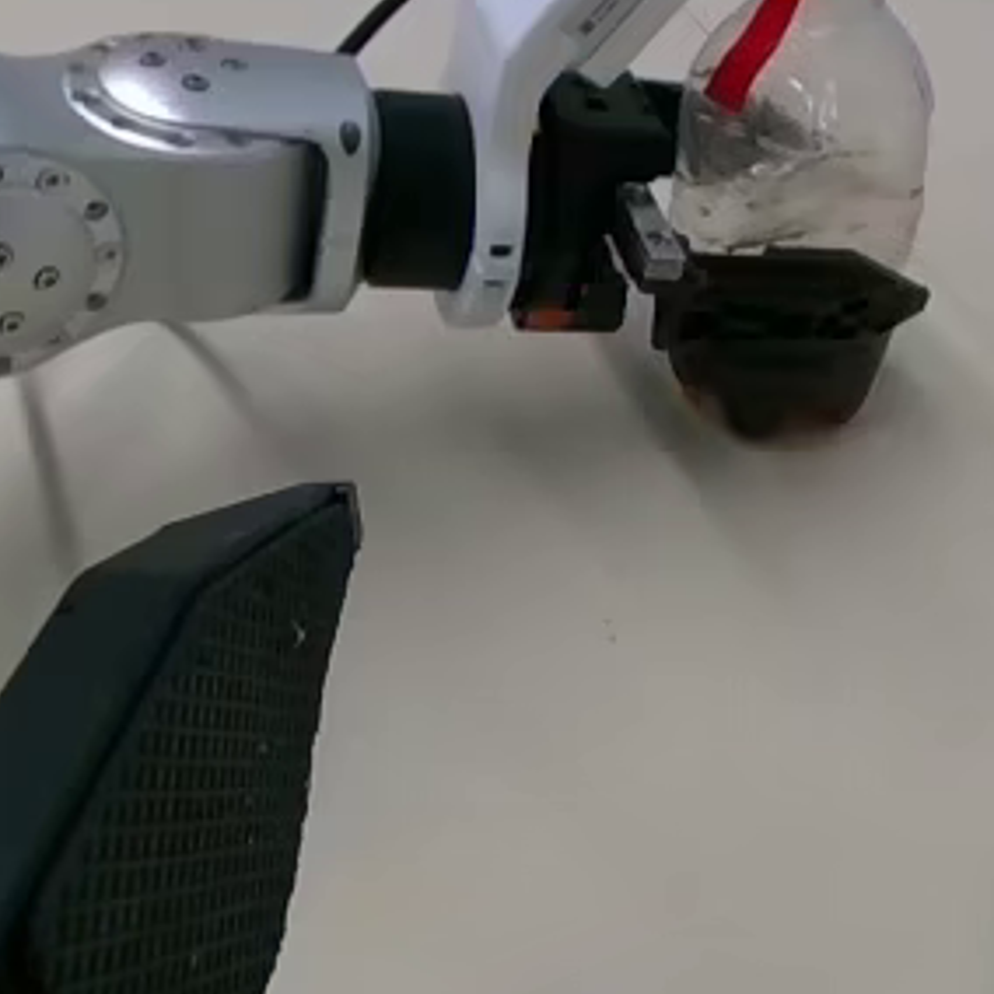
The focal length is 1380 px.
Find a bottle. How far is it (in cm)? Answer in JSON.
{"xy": [806, 117], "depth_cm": 33.4}
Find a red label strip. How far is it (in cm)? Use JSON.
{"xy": [750, 54], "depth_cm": 33.0}
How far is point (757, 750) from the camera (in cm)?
32.1
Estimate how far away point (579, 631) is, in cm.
34.2
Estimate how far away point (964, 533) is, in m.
0.375
